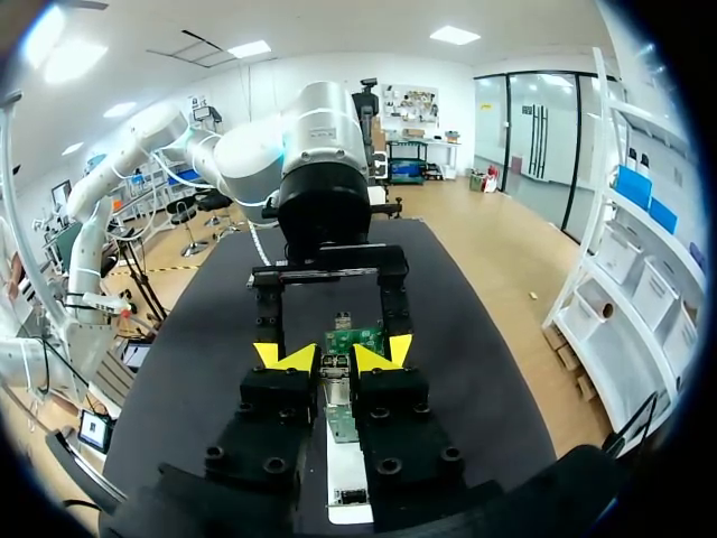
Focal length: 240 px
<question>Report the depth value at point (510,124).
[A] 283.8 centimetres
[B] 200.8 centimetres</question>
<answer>A</answer>
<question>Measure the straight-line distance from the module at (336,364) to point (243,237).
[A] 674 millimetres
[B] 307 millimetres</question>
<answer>A</answer>
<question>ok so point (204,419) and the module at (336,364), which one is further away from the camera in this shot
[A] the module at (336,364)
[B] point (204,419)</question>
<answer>B</answer>
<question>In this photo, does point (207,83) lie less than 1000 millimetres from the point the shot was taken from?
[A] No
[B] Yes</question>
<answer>A</answer>
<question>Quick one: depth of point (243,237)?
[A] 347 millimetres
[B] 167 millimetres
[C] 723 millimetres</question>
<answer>C</answer>
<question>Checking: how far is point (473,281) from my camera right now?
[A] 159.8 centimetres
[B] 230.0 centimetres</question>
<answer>A</answer>
